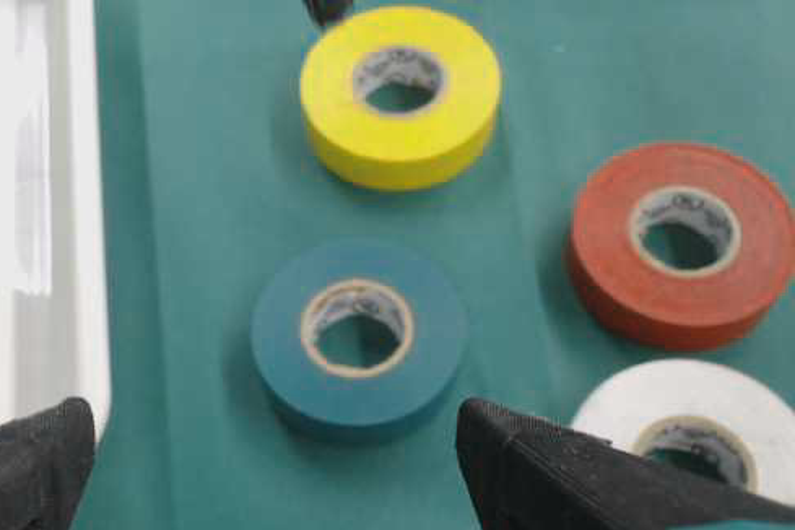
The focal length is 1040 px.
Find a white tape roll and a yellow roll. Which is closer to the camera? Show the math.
White tape roll: pixel (703, 410), depth ≈ 31.9 cm
Yellow roll: pixel (402, 44), depth ≈ 39.6 cm
Comparison: 31.9 < 39.6
Answer: white tape roll
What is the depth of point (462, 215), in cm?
38.1
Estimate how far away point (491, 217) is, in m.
0.379
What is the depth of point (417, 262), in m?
0.352
